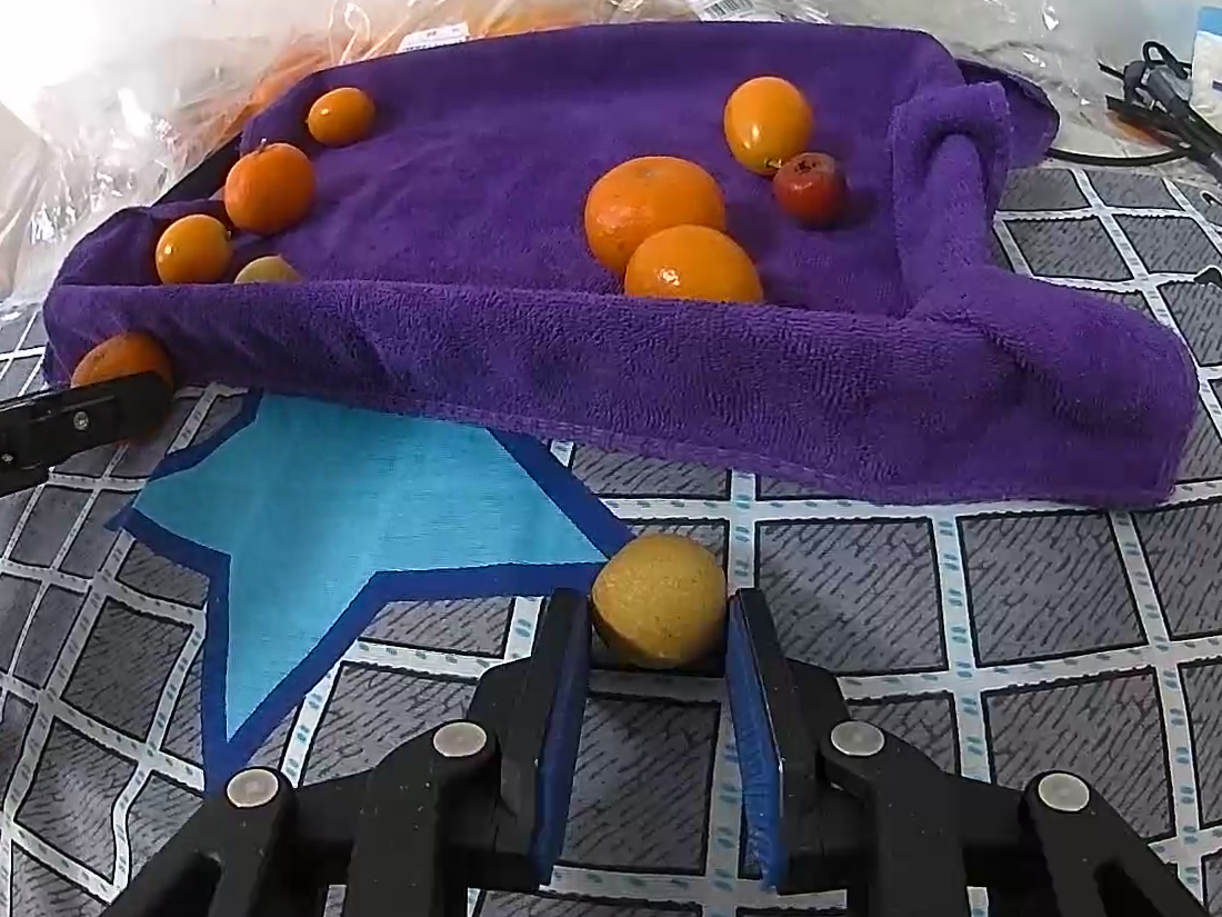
Turning the picture 90 degrees clockwise into portrait, which half would hold the checked grey cover at pixel (1145, 680), the bottom or top?
bottom
If you were aiming the camera, would you swing it left or right to put the small red fruit at pixel (809, 188) dead centre?
right
Moving the small red fruit at pixel (809, 188) the greatest distance sideways to touch a side border, which border, right or left, would it touch?
left
